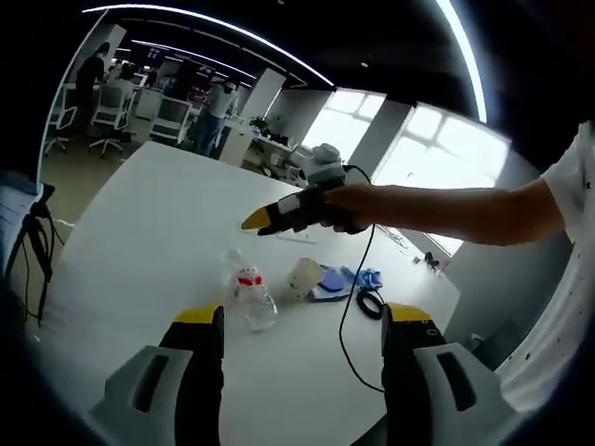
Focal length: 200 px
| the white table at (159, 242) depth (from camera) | 0.32m |
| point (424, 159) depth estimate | 2.35m |
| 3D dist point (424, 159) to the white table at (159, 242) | 3.04m |
